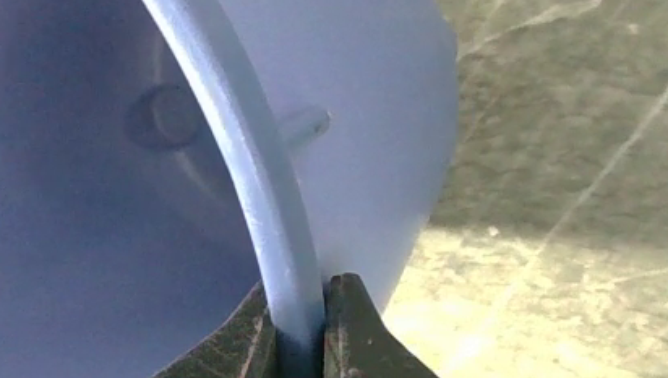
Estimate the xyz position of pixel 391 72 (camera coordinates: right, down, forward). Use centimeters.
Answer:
(1.5, -2.9, 17.8)

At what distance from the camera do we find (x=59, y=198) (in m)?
0.232

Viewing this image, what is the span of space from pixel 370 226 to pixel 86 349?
11.9 centimetres

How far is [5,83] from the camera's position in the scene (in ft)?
0.728

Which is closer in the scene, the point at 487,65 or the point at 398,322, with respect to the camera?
the point at 487,65

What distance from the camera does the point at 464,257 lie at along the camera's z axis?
417 mm

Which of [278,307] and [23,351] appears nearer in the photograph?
[278,307]

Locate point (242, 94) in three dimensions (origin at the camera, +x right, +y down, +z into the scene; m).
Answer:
(-0.013, -0.013, 0.101)

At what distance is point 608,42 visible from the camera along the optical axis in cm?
36.4

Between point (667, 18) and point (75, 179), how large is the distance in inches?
11.32

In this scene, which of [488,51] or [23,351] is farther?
[488,51]

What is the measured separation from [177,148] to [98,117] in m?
0.028

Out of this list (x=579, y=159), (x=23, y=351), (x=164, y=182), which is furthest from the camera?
(x=579, y=159)

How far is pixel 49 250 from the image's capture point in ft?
0.750

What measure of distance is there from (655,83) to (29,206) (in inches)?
11.59

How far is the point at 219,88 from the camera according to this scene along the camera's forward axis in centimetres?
10.0

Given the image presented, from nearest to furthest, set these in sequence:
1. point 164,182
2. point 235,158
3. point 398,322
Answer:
point 235,158
point 164,182
point 398,322

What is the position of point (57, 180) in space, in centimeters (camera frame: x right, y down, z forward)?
(-9.1, -0.3, 23.3)

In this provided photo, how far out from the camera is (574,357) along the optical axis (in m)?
0.381

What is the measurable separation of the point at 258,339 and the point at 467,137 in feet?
1.078

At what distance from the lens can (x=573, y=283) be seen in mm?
380

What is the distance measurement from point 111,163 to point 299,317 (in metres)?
0.151

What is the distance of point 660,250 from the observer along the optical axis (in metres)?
0.353
